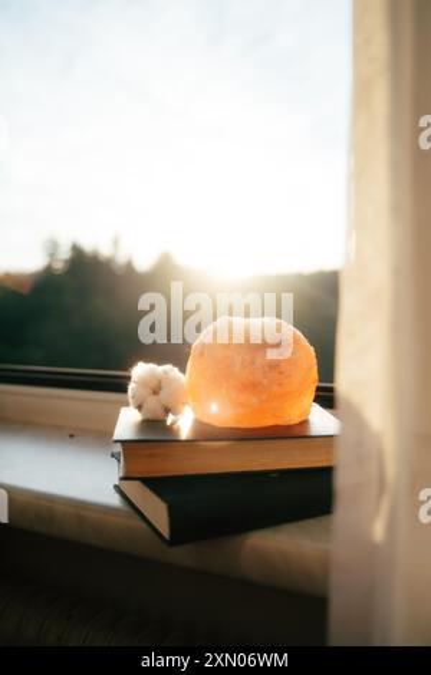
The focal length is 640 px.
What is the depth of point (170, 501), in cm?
52.0
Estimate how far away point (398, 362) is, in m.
0.48
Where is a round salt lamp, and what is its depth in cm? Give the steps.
Pixel: (250, 374)
Edge pixels: (186, 374), (316, 374)
Apparent span = 316 - 186 = 130 px
True span ≈ 11.8 cm
Depth = focal length × true span / apparent span = 640 × 11.8 / 130 = 58.1 cm
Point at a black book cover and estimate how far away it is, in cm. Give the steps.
Pixel: (230, 501)
Edge pixels: (135, 509), (331, 493)
Apparent span = √((331 - 135)² + (509 - 493)²) = 197 px
True span ≈ 16.8 cm
Depth = focal length × true span / apparent span = 640 × 16.8 / 197 = 54.6 cm
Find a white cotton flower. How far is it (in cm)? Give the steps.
Pixel: (157, 391)
Edge pixels: (131, 376), (184, 405)
Apparent span = √((184 - 131)² + (405 - 376)²) = 60 px
True span ≈ 6.1 cm
Depth = focal length × true span / apparent span = 640 × 6.1 / 60 = 65.1 cm
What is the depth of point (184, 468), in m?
0.56
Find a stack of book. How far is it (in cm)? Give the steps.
Pixel: (223, 473)
Edge pixels: (119, 476), (329, 470)
Apparent span = √((329 - 119)² + (476 - 470)²) = 210 px
True span ≈ 18.5 cm
Depth = focal length × true span / apparent span = 640 × 18.5 / 210 = 56.4 cm
